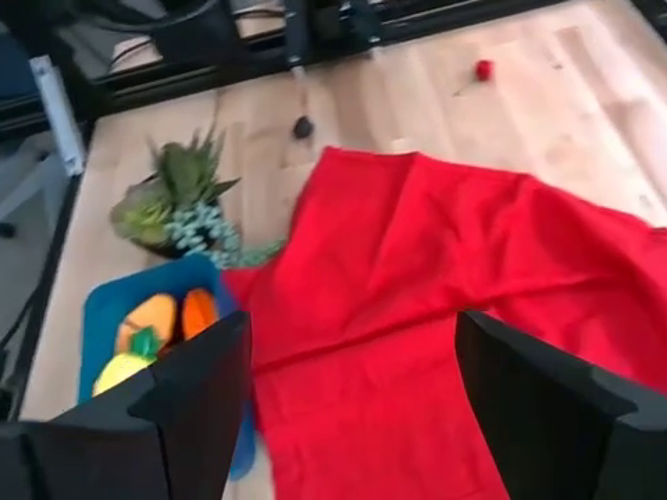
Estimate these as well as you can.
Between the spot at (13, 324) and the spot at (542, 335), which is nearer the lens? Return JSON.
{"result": "spot at (542, 335)"}

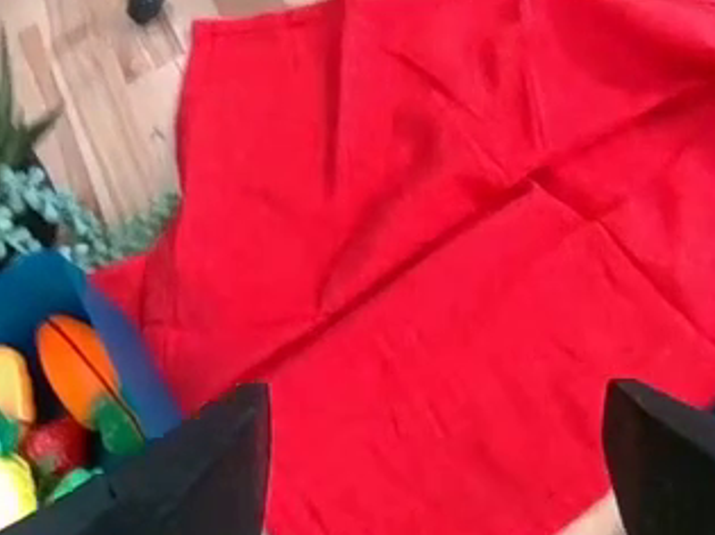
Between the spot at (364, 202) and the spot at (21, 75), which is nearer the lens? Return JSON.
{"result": "spot at (364, 202)"}

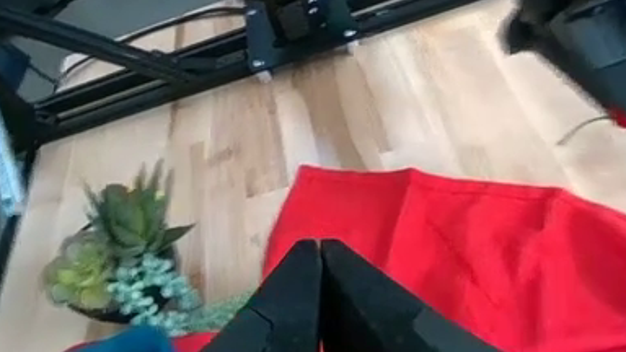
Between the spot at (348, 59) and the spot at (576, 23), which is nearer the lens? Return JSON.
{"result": "spot at (576, 23)"}

